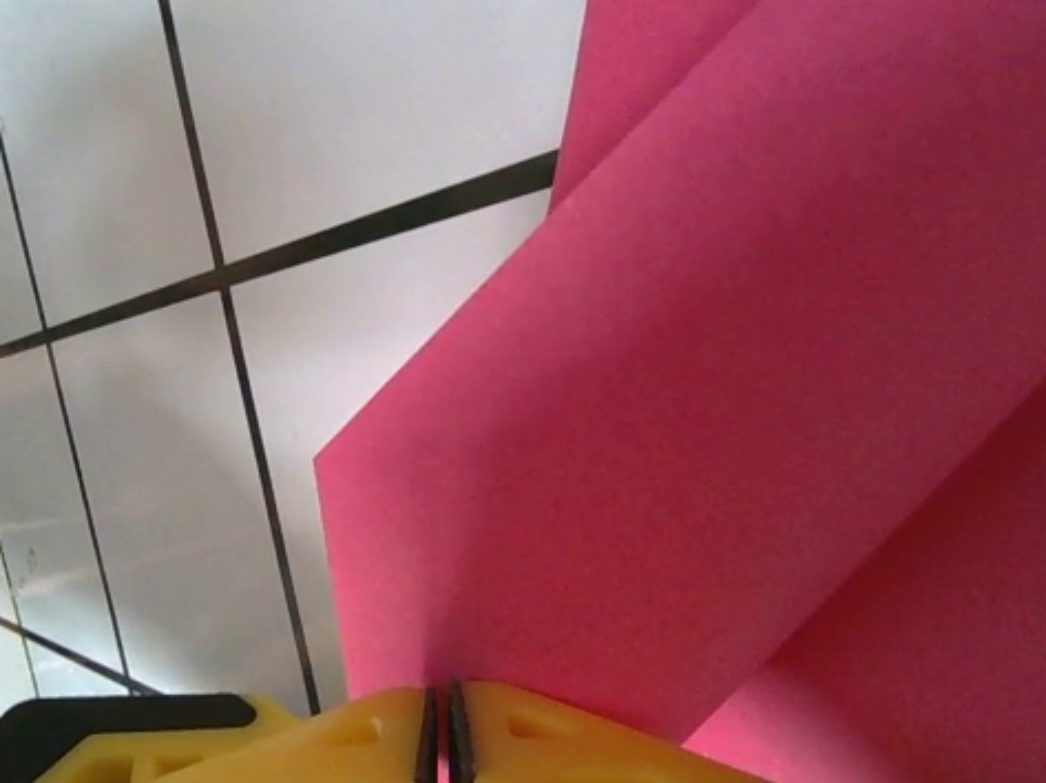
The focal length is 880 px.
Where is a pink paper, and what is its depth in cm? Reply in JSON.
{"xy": [856, 233], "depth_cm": 6.8}
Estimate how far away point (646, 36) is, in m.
0.083
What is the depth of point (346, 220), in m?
0.132
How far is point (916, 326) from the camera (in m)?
0.067
